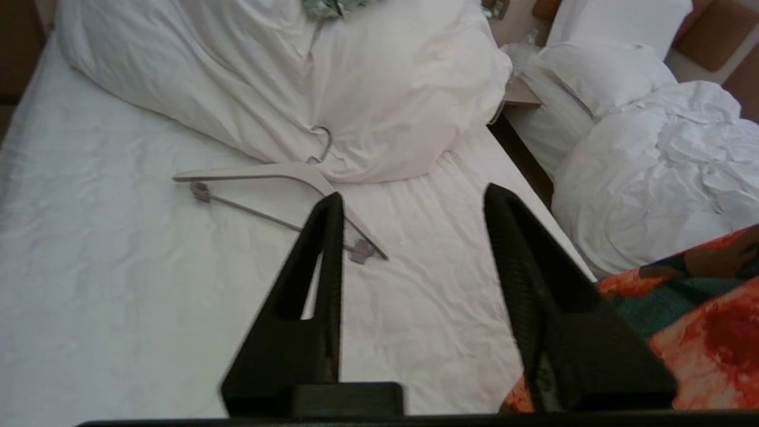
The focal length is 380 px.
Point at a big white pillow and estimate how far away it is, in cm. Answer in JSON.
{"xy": [332, 83], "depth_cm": 78.2}
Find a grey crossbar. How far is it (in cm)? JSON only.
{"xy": [255, 213], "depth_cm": 75.5}
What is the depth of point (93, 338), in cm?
52.7
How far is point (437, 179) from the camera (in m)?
0.993
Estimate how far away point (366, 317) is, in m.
0.676
